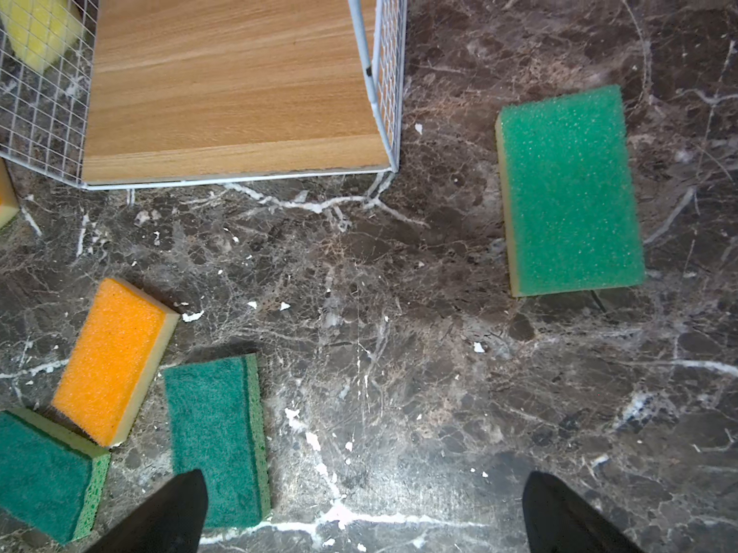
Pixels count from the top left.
Prompt: Is the yellow sponge at pixel (129, 327) found on the right side of the jaws from the camera's view? Return a boolean.
Response: False

Prompt: Would the hand remain short of the yellow sponge at pixel (129, 327) following a 0.13 metres forward move along its axis? Return a boolean.
Response: True

Prompt: Lateral offset, tool tip to the overhanging green sponge at pixel (214, 396)?
Response: For the overhanging green sponge at pixel (214, 396): 0.114 metres left.

Prompt: find the forward offset of the overhanging green sponge at pixel (214, 396) from the fingertips along the gripper's axis
Response: Still 0.132 metres.

